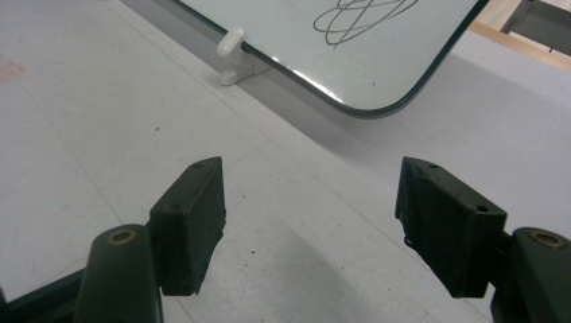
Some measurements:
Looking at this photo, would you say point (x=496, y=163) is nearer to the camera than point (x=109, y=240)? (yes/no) No
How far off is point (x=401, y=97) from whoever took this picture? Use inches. 6.2 inches
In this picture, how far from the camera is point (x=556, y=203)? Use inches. 7.2 inches
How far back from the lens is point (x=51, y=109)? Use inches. 7.1 inches
